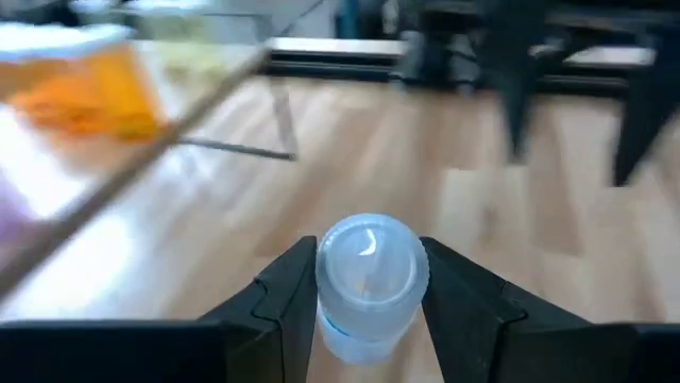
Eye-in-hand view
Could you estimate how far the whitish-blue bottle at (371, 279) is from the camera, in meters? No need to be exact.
0.10
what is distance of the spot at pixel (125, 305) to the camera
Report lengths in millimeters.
319
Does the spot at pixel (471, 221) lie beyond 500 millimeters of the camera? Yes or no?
no
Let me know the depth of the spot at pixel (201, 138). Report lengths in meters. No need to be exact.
0.53
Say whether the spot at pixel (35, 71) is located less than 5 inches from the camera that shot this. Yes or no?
no
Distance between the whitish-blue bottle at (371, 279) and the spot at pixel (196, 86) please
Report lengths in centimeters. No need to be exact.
28
